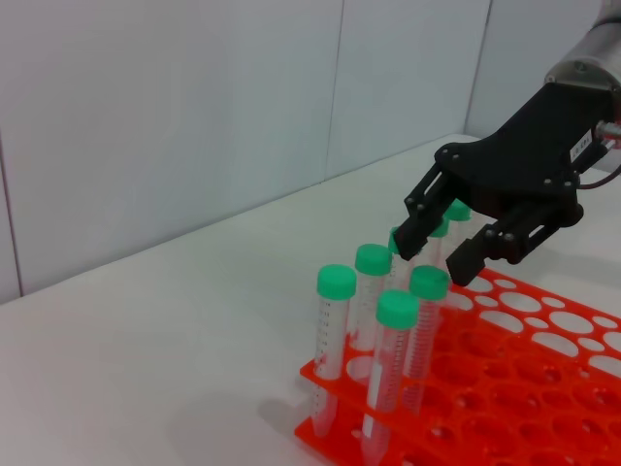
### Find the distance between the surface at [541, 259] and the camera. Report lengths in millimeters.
Depth: 599mm.

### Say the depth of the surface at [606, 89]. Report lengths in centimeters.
31.9cm or so.

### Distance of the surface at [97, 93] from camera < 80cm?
Yes.

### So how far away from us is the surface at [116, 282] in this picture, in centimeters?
I'd estimate 48.8cm.

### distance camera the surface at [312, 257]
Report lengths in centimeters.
That's 55.9cm.

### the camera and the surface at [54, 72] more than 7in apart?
Yes.

